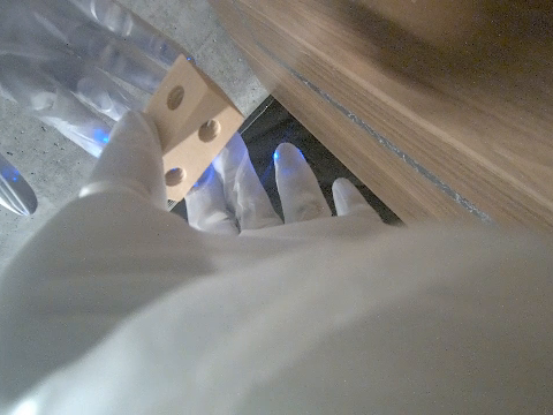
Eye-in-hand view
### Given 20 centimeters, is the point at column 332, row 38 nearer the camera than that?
Nope

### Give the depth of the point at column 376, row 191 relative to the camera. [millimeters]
532 millimeters

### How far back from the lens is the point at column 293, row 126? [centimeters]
72.7 centimeters

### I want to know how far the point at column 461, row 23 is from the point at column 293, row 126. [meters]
0.610 meters

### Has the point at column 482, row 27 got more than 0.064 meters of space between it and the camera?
Yep

